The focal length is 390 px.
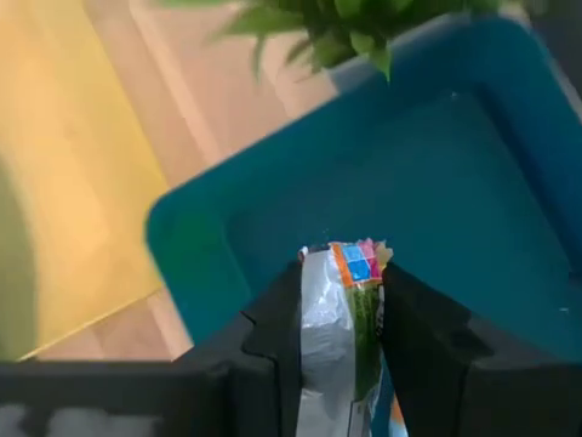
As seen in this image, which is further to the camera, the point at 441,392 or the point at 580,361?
the point at 580,361

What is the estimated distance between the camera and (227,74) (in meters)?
0.245

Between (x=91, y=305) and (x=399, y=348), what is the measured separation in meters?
0.248

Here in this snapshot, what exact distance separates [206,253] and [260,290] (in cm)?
4.1

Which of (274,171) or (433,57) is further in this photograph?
(274,171)

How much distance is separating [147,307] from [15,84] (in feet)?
0.618

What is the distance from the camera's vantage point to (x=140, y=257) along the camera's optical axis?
0.259 m

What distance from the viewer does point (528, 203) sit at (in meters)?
0.203

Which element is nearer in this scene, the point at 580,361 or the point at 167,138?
the point at 580,361

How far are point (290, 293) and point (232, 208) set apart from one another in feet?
0.518

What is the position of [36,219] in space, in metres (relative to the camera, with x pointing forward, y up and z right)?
(0.278, 0.000, -0.180)

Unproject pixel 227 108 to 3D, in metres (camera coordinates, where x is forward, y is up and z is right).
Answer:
(0.245, 0.069, -0.040)

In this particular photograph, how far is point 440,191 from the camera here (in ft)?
0.702

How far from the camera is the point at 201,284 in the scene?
0.207 m

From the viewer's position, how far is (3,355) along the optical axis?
0.924 ft

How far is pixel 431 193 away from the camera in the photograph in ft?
0.706

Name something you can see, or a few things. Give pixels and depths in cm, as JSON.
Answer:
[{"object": "silver granola bar", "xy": [336, 318], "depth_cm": 8.0}]

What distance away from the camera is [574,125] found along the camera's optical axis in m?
0.143
